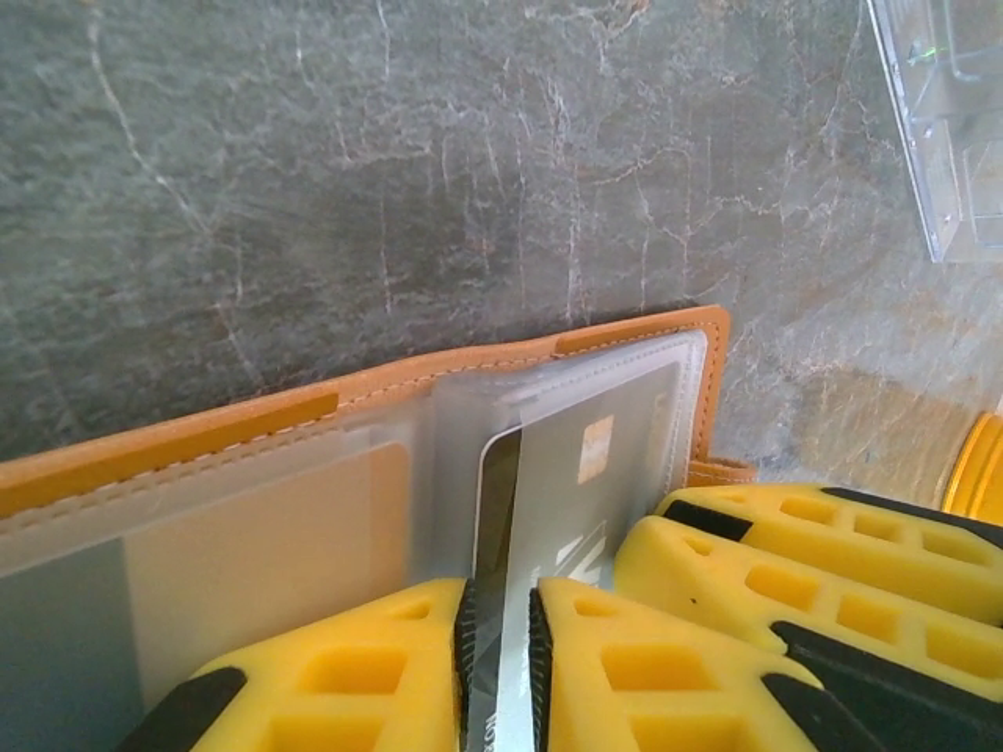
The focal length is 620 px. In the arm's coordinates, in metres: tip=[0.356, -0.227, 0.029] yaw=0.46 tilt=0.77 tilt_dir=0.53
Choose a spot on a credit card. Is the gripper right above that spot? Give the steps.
Credit card: at (583, 494)
Where the gripper would land: (494, 600)
Gap right in the image: about 0.022 m
Gap up in the image: about 0.008 m
Image right, in the arm's axes = (cos(yaw), sin(yaw)) = (cos(0.46), sin(0.46)) = (0.896, 0.444)
Image up, in the arm's axes = (-sin(yaw), cos(yaw)) = (-0.444, 0.896)
Move = gap right * image right + gap up * image up = 0.022 * (0.896, 0.444) + 0.008 * (-0.444, 0.896) = (0.016, 0.017) m
Goal = tip + move = (0.356, -0.227) + (0.016, 0.017) = (0.372, -0.210) m
Length of the move = sqrt(0.016^2 + 0.017^2) = 0.023 m
Lined up (within 0.02 m)? 0.023 >= 0.02, so no
